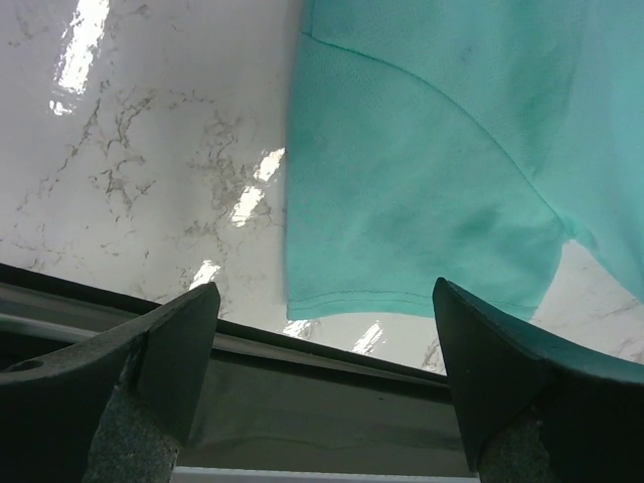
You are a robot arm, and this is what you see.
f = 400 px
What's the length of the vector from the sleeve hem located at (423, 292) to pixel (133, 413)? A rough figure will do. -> 185mm
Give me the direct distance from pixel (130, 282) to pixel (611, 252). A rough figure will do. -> 294mm
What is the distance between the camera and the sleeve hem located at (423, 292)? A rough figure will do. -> 240mm
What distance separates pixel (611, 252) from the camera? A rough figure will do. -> 262mm
